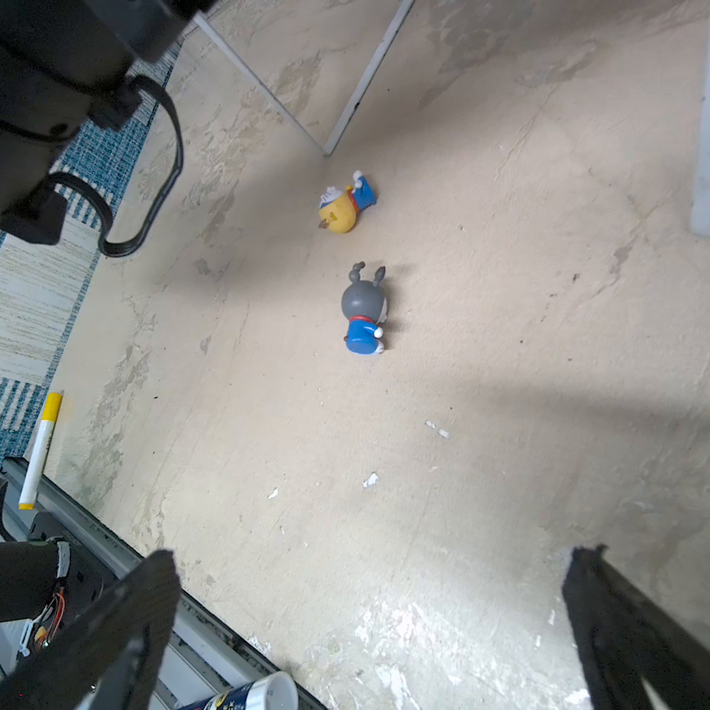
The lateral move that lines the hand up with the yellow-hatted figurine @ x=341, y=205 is 18 mm to the left.
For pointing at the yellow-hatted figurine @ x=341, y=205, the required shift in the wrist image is up.
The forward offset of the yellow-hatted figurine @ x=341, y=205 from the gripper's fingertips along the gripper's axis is 238 mm.
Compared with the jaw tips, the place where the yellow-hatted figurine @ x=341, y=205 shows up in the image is higher.
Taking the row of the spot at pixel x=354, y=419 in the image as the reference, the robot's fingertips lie below it.
